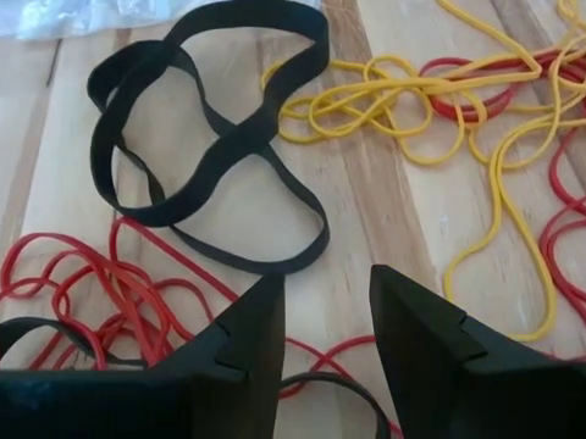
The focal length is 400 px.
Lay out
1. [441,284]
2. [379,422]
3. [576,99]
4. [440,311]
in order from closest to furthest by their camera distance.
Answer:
1. [440,311]
2. [379,422]
3. [441,284]
4. [576,99]

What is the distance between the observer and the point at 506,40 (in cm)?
19.8

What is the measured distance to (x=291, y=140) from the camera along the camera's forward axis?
187mm

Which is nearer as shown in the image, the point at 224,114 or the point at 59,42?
the point at 224,114

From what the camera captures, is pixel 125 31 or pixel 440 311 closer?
pixel 440 311

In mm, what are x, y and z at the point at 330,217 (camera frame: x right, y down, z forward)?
(16, -1, 168)

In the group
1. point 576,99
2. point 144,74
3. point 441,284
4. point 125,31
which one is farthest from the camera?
point 125,31

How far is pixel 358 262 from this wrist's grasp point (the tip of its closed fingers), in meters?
0.05

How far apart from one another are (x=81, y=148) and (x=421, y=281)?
0.574 feet

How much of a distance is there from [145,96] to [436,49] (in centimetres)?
15.4

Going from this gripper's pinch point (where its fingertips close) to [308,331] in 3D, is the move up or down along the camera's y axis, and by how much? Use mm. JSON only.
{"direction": "down", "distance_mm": 23}

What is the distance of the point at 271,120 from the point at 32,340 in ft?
0.45

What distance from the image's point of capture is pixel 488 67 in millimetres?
192

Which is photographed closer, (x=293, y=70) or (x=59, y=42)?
(x=293, y=70)

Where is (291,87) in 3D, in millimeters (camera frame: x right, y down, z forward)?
(-1, -65, 194)

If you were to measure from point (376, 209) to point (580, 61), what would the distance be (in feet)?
0.41

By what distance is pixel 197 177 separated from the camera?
162 millimetres

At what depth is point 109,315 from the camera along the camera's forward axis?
6.25 inches

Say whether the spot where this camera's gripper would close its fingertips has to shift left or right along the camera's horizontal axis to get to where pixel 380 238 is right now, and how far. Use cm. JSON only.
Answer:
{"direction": "right", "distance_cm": 2.6}

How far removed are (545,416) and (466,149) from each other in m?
0.15

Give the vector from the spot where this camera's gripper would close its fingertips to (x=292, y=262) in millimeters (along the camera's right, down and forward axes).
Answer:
(-10, -1, 48)

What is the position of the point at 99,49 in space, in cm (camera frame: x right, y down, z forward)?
(-11.4, -10.0, 23.1)

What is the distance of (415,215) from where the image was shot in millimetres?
165

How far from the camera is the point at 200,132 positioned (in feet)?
0.64

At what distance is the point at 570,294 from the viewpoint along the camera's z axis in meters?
0.14

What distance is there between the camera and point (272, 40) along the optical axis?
0.22 m

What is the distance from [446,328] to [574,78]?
0.17 metres
